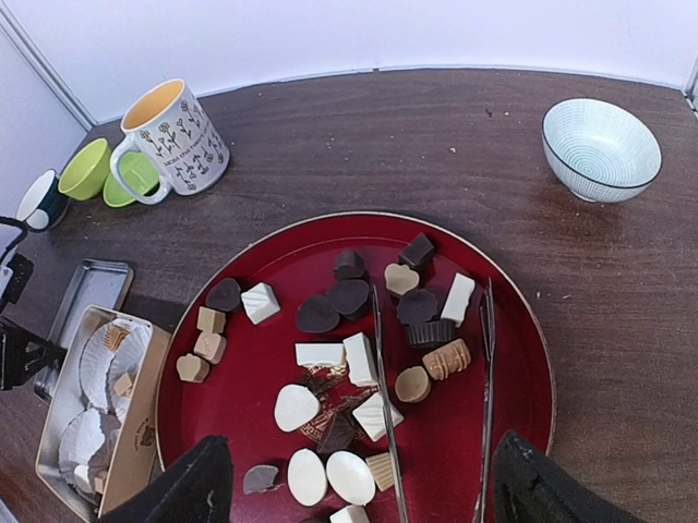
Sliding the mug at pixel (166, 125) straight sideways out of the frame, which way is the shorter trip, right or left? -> left
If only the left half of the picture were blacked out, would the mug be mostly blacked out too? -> yes
